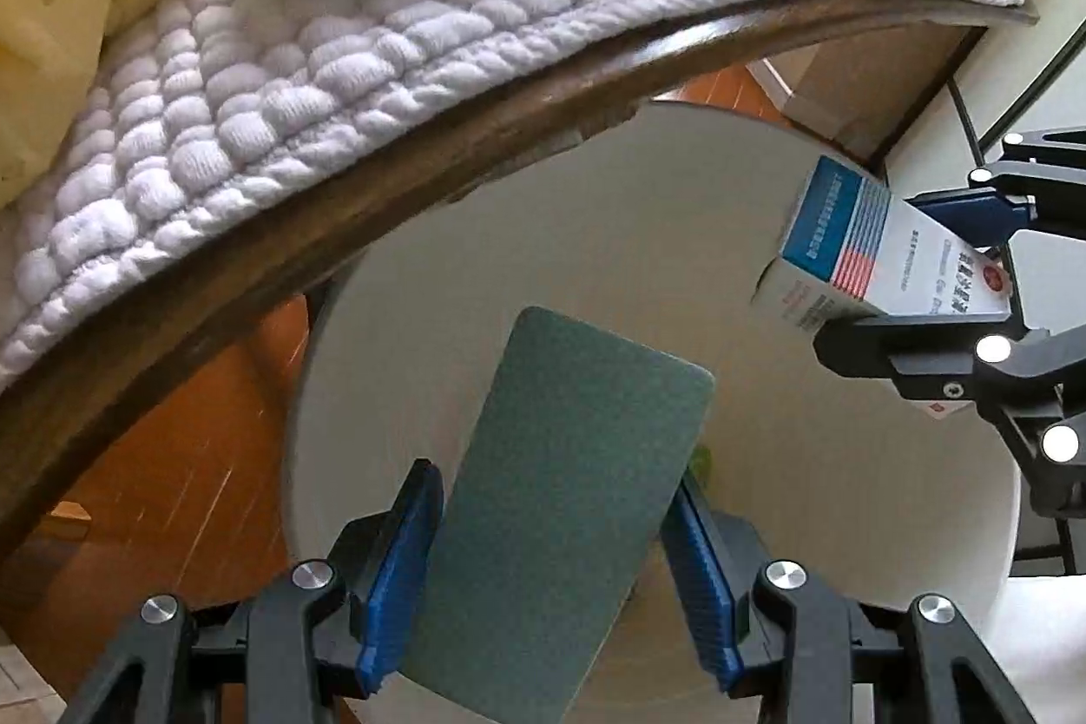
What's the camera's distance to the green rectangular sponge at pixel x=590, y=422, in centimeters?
9.3 centimeters
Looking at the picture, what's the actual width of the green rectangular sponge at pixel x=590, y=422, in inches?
1.4 inches
